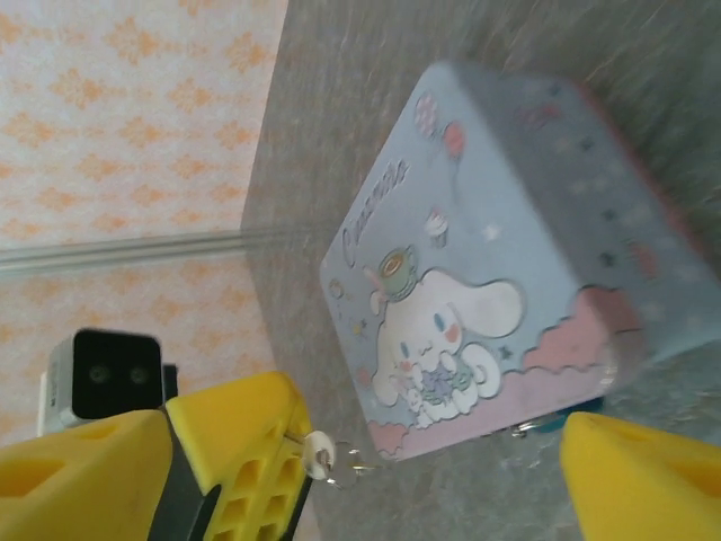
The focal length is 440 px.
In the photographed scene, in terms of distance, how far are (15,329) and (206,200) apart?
366mm

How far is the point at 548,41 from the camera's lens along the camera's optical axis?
0.204m

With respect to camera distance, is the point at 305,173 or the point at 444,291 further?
the point at 305,173

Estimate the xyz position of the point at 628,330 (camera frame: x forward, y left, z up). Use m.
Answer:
(0.120, -0.072, -0.018)

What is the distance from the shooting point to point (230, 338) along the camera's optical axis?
32.10 inches

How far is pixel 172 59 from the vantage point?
51.4cm

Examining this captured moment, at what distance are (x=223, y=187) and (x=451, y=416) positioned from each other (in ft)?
2.184

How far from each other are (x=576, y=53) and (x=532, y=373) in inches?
5.66

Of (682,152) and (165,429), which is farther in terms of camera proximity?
(682,152)

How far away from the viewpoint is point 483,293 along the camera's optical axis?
0.157 m

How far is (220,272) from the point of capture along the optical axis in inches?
34.16

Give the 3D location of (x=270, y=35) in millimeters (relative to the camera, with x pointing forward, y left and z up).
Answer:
(524, 113, 277)

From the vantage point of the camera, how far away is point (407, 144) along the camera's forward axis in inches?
7.27

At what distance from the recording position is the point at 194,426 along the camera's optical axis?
137mm

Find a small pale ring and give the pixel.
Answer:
(320, 457)

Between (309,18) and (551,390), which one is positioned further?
(309,18)

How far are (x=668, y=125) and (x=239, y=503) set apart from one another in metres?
0.203

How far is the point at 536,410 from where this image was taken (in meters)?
0.142
